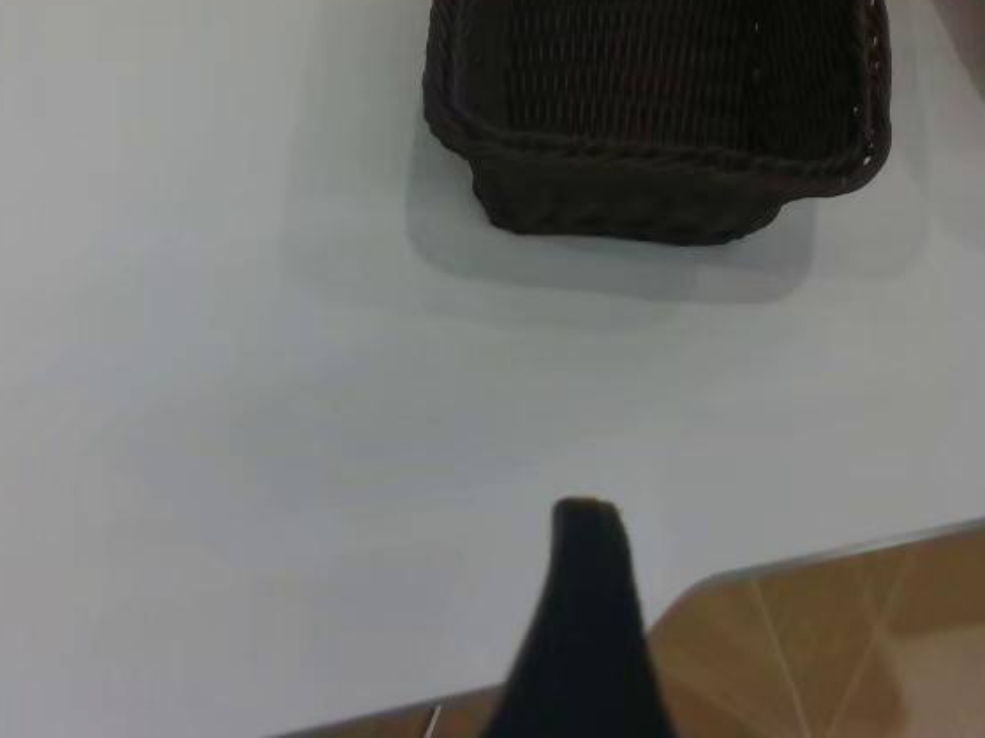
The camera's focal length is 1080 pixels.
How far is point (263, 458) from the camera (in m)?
0.490
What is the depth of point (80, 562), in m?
0.468
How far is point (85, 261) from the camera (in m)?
0.537
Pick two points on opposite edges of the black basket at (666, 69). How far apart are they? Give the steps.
Real size ≈ 20.3 cm
Edges: (425, 69), (890, 69)
Size in the image = 890 - 425 = 465 px
